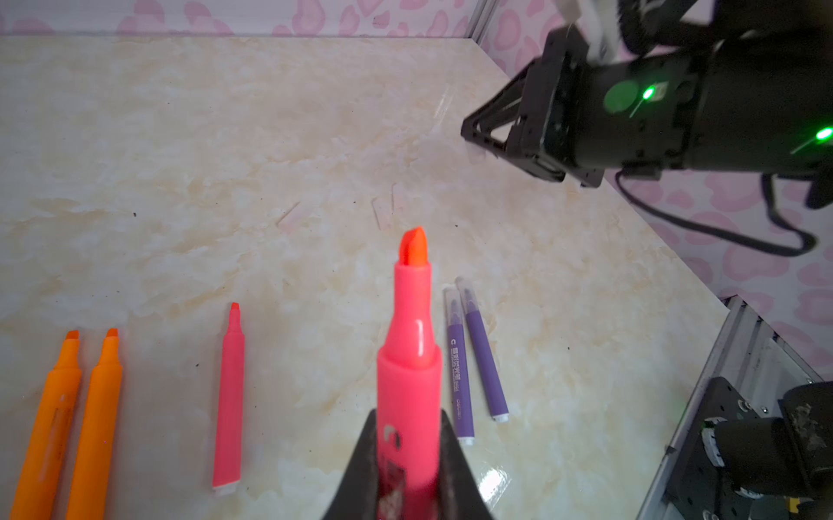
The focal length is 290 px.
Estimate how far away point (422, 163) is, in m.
0.413
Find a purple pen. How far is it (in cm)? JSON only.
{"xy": [496, 399], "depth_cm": 27.1}
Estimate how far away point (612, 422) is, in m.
0.311
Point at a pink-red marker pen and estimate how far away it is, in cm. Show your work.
Location: (409, 453)
Edges: (377, 373), (441, 373)
Size in pixels = 441 − 377 = 64 px
True size ≈ 1.4 cm
Distance = focal length × true size / size in pixels = 290 × 1.4 / 64 = 6.3 cm
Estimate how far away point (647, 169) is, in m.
0.163
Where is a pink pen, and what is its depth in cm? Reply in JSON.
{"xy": [230, 412], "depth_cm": 20.6}
